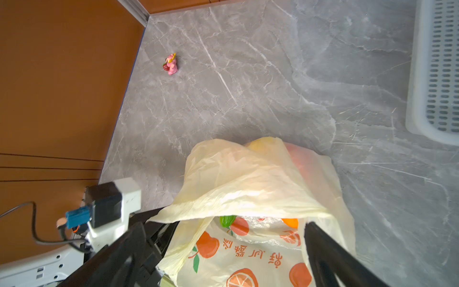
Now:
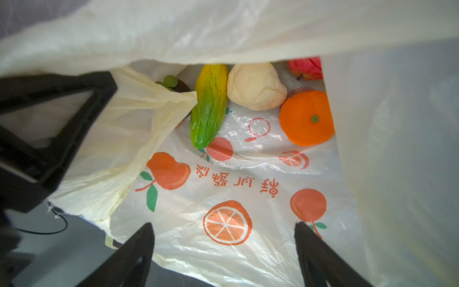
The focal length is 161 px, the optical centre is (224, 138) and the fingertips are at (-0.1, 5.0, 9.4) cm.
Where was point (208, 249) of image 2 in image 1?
out of view
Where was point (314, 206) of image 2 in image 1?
[304, 277]
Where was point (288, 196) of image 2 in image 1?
[288, 268]
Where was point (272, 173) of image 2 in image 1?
[278, 248]
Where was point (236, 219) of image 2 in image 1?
[248, 283]
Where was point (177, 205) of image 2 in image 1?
[210, 270]
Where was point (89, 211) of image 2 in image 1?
[168, 268]
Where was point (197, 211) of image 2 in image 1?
[222, 275]
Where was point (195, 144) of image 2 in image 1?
[222, 224]
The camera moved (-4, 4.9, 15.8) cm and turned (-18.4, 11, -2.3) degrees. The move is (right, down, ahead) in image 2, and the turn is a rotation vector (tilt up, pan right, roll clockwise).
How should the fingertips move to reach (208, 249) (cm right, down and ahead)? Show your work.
Same point in image 1: out of view, so can't triangulate
Depth by eye ≈ 18.8 cm
Right of the camera ≈ -1.9 cm
Down from the camera ≈ 12.1 cm
Offset = (right, down, depth) − fingertips = (-1.9, 12.1, 18.8) − (-0.1, 5.0, 9.4) = (-1.8, 7.1, 9.4) cm
Would closing now pinch that exact spot? no
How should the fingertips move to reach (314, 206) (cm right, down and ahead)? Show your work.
Same point in image 1: (304, 277)
Lens distortion: small
Corrected for the turn = (304, 277) rotated by (18.4, -11, 2.3) degrees = (255, 201)
Disparity in x = 255 − 314 = -59 px
Pixels from centre = 255 − 224 = 31 px
Depth = (focal length × move right − pixels from centre × move ahead) ÷ disparity = (161 × (-4) − 31 × 15.8) ÷ (-59) = (-644 − 489.8) ÷ (-59) = -1133.8 ÷ (-59) = 19.2 cm
Right of the camera ≈ 10.8 cm
Down from the camera ≈ 7.6 cm
Offset = (right, down, depth) − fingertips = (10.8, 7.6, 19.2) − (-0.1, 5.0, 9.4) = (10.9, 2.6, 9.8) cm
Would closing now pinch that exact spot? no
